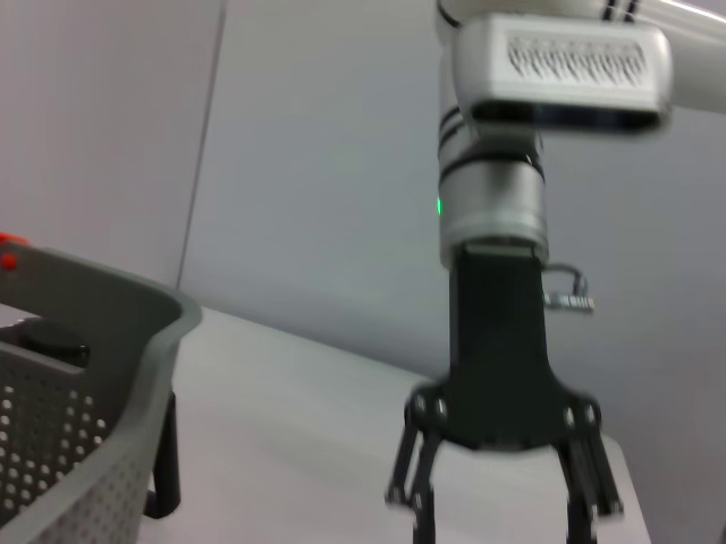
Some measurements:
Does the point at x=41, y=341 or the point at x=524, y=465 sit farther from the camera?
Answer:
the point at x=524, y=465
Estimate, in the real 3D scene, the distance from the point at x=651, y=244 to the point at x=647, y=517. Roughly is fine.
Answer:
approx. 0.34m
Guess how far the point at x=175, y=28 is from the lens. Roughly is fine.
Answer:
approx. 0.76m
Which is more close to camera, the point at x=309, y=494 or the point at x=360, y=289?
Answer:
the point at x=309, y=494
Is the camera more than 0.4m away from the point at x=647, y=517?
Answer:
yes
